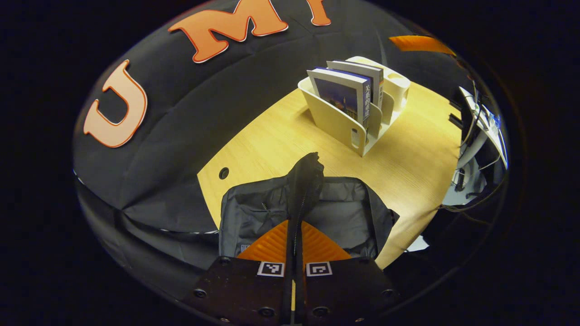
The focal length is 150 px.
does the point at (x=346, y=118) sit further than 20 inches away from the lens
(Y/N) N
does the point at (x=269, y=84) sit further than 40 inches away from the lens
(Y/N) N
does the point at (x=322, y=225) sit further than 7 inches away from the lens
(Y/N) Y
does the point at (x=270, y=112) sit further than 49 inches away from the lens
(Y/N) N
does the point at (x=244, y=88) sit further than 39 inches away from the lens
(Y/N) N
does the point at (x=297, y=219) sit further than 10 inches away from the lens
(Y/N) N
